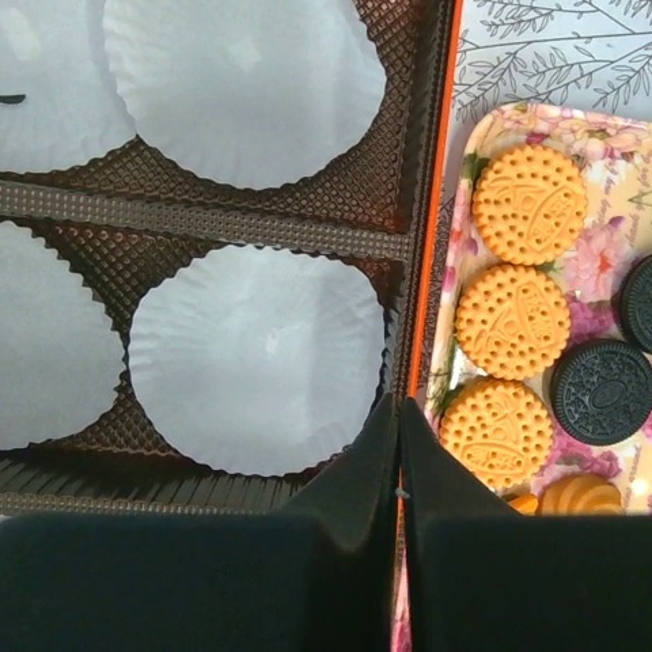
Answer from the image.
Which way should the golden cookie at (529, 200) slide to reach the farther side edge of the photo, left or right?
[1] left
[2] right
1
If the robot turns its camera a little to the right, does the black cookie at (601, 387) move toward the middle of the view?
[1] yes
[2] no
1
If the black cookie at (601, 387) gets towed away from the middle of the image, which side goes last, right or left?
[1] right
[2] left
2
